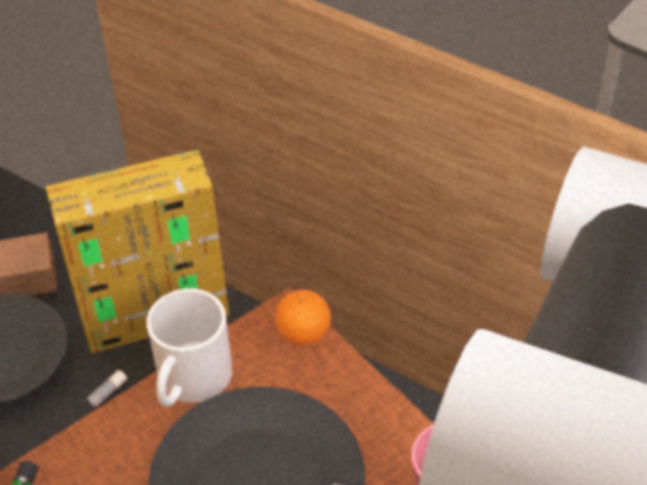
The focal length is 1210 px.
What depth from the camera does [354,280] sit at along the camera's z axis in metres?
1.92

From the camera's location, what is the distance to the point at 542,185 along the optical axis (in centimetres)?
153.4

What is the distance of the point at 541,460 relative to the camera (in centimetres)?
62.7

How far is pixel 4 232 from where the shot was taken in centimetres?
154.6

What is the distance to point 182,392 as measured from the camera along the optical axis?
1.35 m

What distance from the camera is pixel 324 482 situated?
50.50 inches

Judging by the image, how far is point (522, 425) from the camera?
2.080 feet
